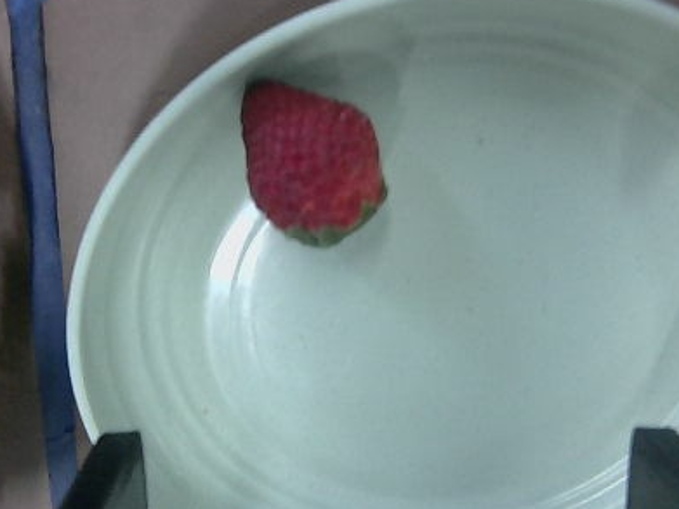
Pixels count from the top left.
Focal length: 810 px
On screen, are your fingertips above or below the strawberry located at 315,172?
below
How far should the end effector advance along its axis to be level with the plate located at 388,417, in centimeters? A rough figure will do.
8
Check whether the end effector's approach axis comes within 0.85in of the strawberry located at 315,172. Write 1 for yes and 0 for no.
0
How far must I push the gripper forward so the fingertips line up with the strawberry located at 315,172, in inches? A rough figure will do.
1
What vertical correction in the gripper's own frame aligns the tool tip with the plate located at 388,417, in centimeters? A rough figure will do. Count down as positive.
3
